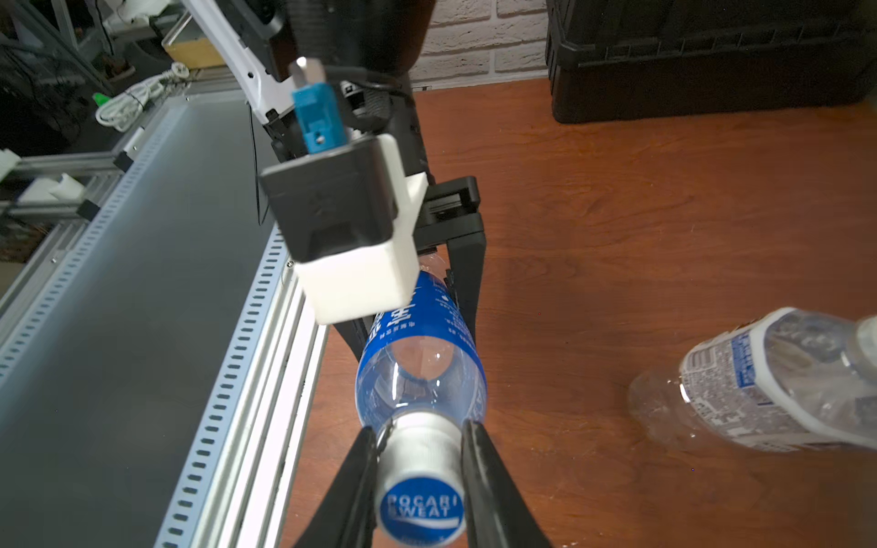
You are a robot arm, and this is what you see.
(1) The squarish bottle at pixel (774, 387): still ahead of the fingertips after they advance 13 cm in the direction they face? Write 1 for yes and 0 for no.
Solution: 0
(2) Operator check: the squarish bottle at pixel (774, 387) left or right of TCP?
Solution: right
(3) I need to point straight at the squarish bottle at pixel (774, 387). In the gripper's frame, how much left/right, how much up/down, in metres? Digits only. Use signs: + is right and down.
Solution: 0.174, 0.029
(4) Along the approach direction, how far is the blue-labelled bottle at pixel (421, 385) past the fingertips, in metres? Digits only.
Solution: 0.015
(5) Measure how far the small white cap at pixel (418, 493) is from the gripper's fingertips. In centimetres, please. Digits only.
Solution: 1.7
